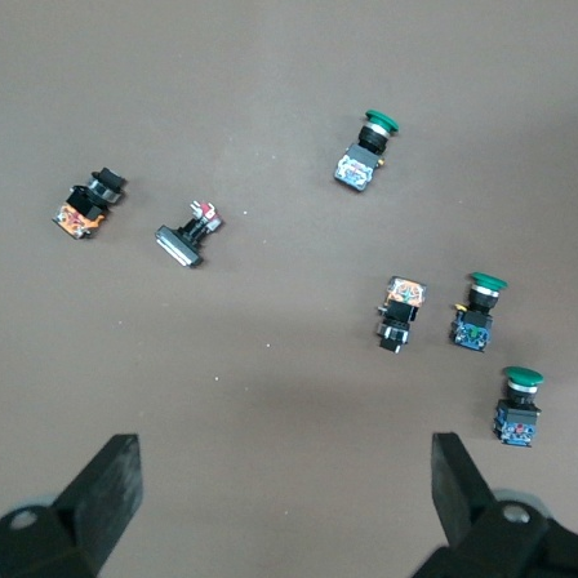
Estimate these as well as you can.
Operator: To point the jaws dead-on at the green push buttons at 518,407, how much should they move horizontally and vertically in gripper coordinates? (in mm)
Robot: You'd move 223mm to the right and 125mm down.
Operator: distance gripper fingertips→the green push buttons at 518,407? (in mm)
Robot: That's about 430mm.
